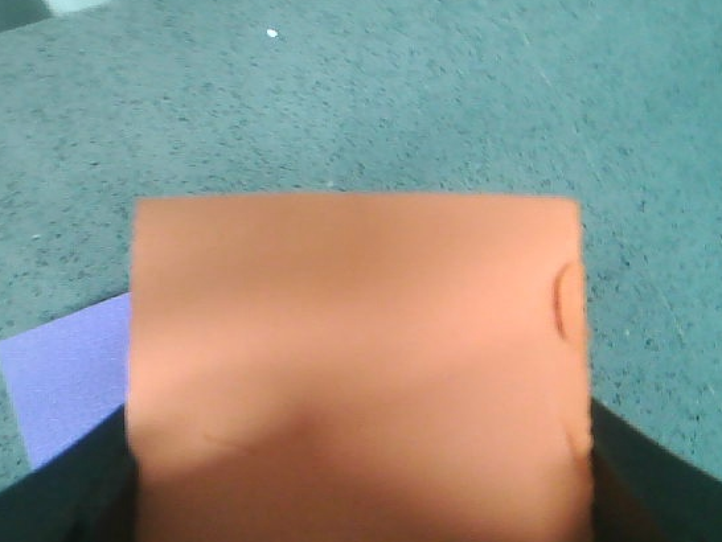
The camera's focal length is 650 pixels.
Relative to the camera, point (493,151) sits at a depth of 34.7 centimeters.
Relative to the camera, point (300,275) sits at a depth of 8.4 centimeters.
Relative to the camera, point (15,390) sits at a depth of 24.3 centimeters.
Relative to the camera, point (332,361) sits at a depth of 8.3 centimeters.
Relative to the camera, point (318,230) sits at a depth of 8.4 centimeters.
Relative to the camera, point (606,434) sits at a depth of 8.9 centimeters.
